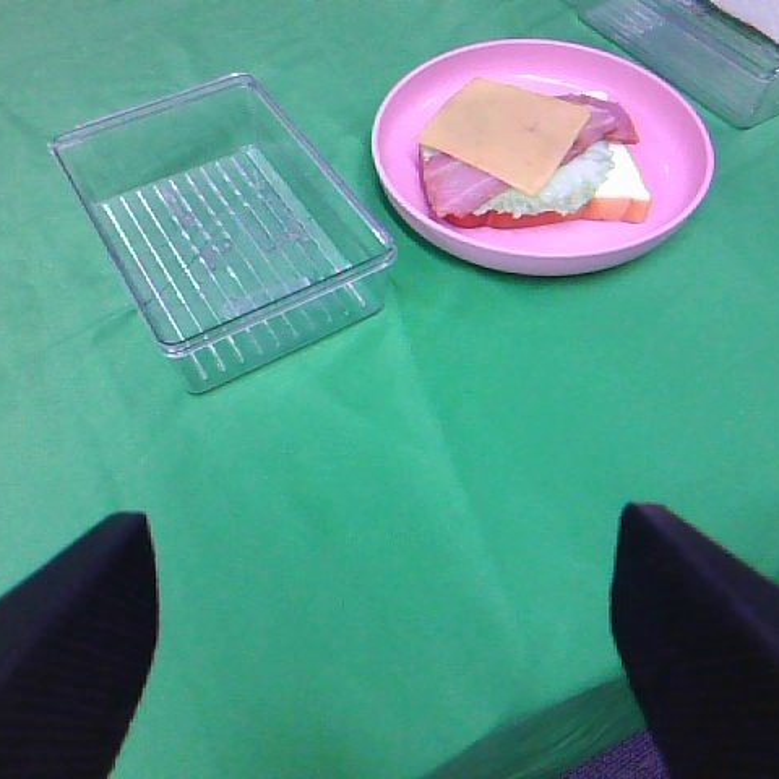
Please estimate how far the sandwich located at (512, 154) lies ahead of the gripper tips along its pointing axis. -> 40.0 centimeters
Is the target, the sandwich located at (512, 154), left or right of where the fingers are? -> Right
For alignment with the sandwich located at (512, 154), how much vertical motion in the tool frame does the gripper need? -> Up: 1.2 centimeters
